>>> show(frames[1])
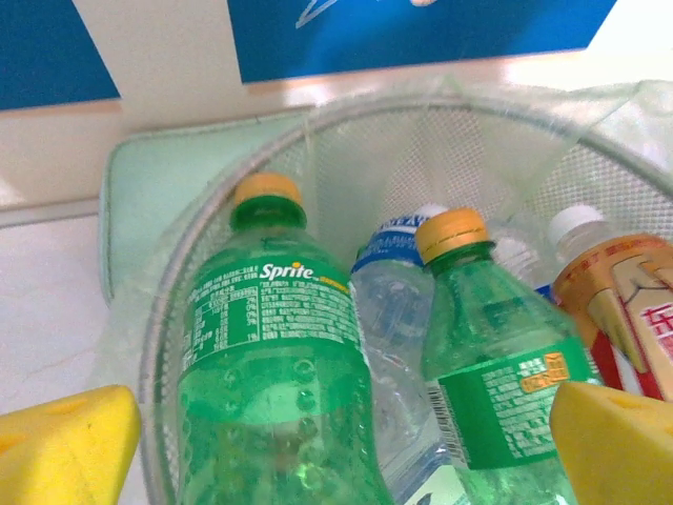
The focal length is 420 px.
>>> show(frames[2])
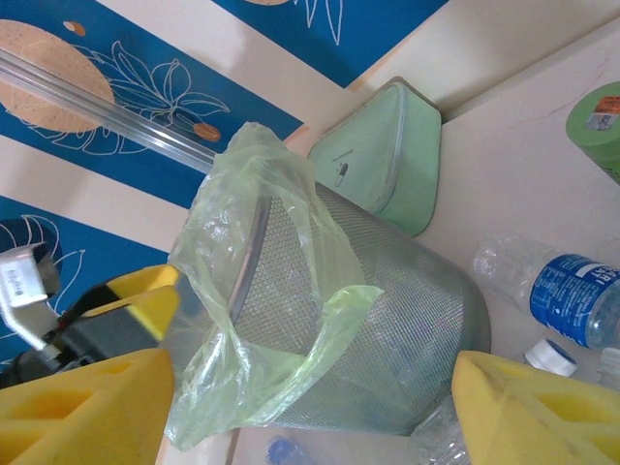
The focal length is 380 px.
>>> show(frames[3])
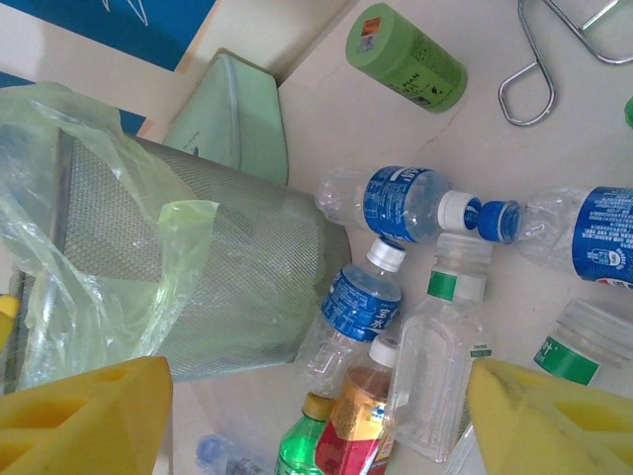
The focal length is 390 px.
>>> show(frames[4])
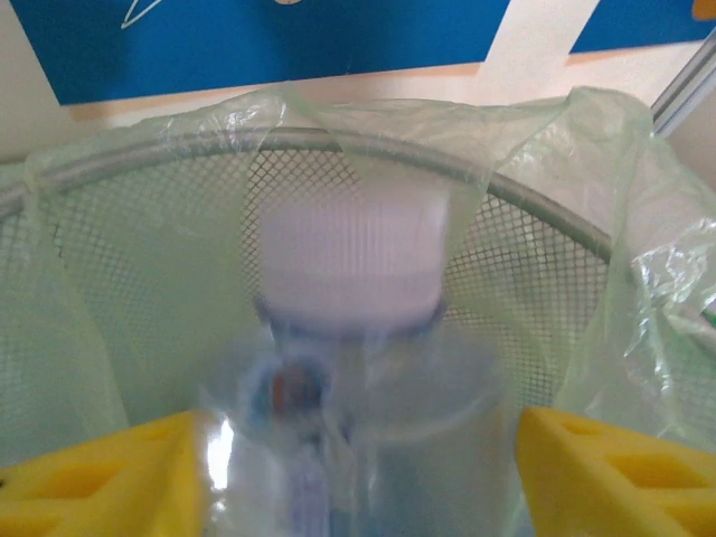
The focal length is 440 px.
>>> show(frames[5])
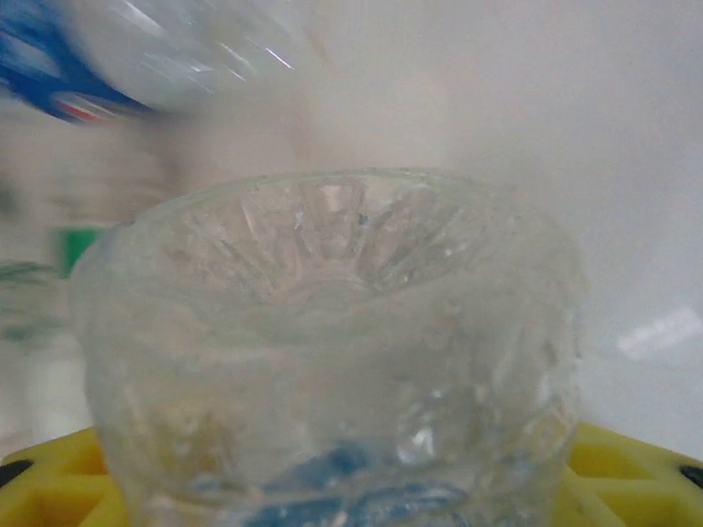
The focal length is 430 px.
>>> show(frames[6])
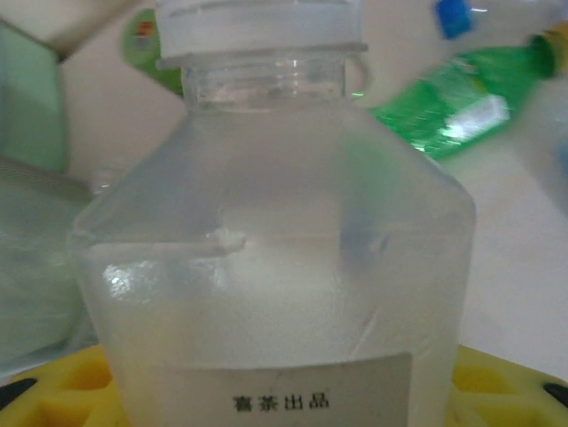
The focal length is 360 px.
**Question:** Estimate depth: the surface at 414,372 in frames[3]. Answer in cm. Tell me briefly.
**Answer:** About 28.8cm from the camera.

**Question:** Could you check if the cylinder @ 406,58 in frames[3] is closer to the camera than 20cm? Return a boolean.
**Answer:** false

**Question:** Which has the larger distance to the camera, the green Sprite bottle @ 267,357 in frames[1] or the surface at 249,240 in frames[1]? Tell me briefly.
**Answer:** My answer is the surface at 249,240 in frames[1].

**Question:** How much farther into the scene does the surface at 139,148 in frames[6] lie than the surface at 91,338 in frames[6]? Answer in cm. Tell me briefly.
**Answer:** 7.8cm farther.

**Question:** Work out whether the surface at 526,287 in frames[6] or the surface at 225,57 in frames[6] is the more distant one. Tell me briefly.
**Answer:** Probably the surface at 526,287 in frames[6].

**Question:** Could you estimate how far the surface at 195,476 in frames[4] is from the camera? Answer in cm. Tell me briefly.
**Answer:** Approximately 8.4cm.

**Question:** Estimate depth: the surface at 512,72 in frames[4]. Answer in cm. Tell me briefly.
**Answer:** The depth is 51.6cm.

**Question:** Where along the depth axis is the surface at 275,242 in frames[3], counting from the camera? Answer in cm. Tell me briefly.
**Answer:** About 35.9cm from the camera.

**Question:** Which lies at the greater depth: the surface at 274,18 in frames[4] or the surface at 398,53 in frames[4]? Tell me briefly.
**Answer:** The surface at 398,53 in frames[4] is farther.

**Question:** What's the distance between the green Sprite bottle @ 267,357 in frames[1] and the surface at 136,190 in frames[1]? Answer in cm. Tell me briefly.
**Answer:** Straight line: 35.5cm.

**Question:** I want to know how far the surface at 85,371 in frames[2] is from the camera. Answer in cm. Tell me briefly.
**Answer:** It's roughly 7.8cm from the lens.

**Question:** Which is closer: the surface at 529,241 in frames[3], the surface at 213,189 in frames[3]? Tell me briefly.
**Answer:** It's the surface at 529,241 in frames[3].

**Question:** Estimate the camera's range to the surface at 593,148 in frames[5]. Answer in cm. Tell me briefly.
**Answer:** Somewhere near 13.6cm.

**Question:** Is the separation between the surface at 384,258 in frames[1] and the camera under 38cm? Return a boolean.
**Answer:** true

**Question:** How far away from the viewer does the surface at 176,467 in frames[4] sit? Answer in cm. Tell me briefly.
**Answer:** Depth: 7.5cm.

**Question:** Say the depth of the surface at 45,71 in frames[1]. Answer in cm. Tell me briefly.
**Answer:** Looks like 37.8cm.

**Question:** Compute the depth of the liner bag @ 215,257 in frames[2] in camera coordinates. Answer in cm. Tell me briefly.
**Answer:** Depth: 23.5cm.

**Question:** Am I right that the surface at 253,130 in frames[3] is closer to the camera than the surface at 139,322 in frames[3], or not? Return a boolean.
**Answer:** false

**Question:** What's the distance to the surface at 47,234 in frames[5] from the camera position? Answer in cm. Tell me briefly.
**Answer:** I'd estimate 21.1cm.

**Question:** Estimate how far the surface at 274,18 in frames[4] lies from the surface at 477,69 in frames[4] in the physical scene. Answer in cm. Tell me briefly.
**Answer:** They're about 24.2cm apart.

